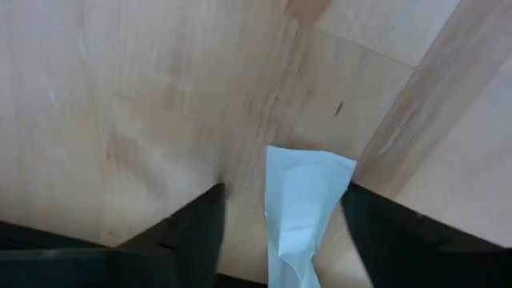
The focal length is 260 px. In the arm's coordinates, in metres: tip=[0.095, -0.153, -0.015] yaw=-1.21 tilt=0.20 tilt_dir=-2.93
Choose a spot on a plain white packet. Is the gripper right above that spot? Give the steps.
Plain white packet: at (308, 174)
Going straight down, the gripper lands at: (282, 191)
Gap right in the picture ≈ 0.009 m
Gap up in the picture ≈ 0.016 m
Picture right, in the arm's axes = (cos(yaw), sin(yaw)) = (cos(-1.21), sin(-1.21)) = (0.353, -0.936)
Picture up, in the arm's axes = (-sin(yaw), cos(yaw)) = (0.936, 0.353)
Move = gap right * picture right + gap up * picture up = 0.009 * (0.353, -0.936) + 0.016 * (0.936, 0.353) = (0.018, -0.003) m
Target = tip + move = (0.095, -0.153) + (0.018, -0.003) = (0.113, -0.156) m
Distance to move = sqrt(0.018^2 + (-0.003)^2) = 0.018 m
Lined up (within 0.02 m)? 0.018 < 0.02, so yes
